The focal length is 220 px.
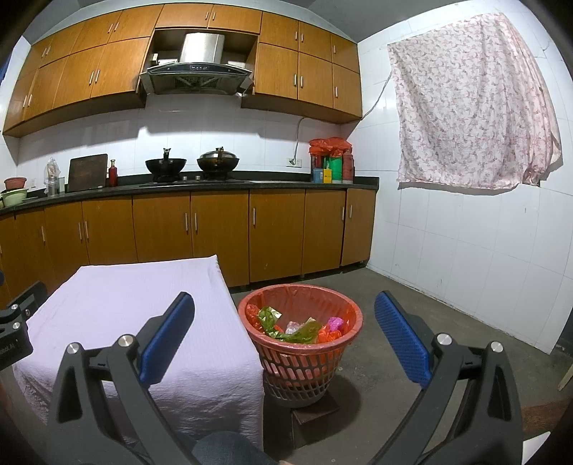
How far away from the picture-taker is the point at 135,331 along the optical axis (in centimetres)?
33.4

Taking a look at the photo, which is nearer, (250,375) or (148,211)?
(250,375)

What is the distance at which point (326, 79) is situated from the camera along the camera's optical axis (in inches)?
64.62

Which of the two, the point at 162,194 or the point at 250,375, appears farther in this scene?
the point at 162,194

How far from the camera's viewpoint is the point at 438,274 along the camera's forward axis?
4.325 ft

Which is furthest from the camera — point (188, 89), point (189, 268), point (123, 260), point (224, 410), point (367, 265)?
point (367, 265)

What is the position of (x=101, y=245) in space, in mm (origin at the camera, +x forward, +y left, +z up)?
(1028, 1167, -80)

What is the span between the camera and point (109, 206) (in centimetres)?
101.7

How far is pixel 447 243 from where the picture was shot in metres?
1.248

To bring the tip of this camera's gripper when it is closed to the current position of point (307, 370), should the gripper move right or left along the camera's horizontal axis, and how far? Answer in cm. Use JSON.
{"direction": "right", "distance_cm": 4.4}

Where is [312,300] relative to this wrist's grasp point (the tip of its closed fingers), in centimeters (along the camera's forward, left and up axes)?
(46.9, -7.4, -15.5)

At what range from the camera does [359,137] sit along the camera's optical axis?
1979mm

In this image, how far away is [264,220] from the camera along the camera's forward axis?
1479 millimetres

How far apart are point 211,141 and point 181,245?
980 millimetres

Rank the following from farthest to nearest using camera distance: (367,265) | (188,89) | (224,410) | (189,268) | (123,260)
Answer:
(367,265) → (188,89) → (123,260) → (189,268) → (224,410)

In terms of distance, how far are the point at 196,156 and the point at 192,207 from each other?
2.247 ft

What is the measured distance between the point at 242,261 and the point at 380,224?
4.038ft

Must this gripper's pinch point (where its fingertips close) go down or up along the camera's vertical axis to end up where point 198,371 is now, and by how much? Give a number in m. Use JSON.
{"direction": "down", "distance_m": 0.181}

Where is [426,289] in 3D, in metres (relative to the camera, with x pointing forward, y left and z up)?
(1.412, -1.098, -0.440)

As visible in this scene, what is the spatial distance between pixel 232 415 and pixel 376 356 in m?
0.853

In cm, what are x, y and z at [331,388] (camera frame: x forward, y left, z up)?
(71.5, -18.5, -62.8)

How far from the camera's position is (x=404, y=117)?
55.99 inches

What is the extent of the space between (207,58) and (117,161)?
1128mm

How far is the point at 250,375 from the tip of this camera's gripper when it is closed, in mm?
257

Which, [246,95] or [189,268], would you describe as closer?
[189,268]

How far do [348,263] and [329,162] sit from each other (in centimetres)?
97.2

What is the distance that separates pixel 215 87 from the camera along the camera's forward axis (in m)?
1.483
